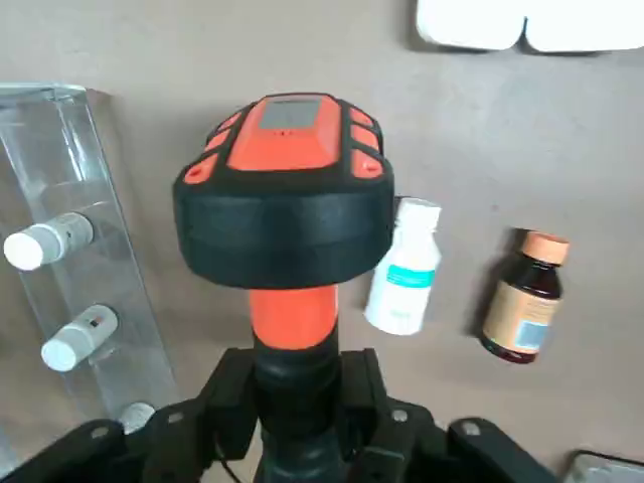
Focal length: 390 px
The straight-line distance between the barcode scanner at [288, 190] and the spot at [542, 426] is 40.6 centimeters.
The range from the camera to the barcode scanner at [288, 190] is 8.1 centimeters.
Of the spot at [351, 378] and the spot at [520, 283], the more distant from the viewpoint is the spot at [520, 283].
The 3D distance between the spot at [175, 329] and the spot at [546, 34] comes to 36.5 centimeters.
From the lens, the spot at [175, 329] is about 35.0 centimeters away.
The photo places the spot at [542, 426] at a depth of 37.0 centimeters.
The spot at [546, 34] has a depth from the camera of 25.2 centimeters.
The depth of the spot at [157, 162] is 30.2 centimeters.
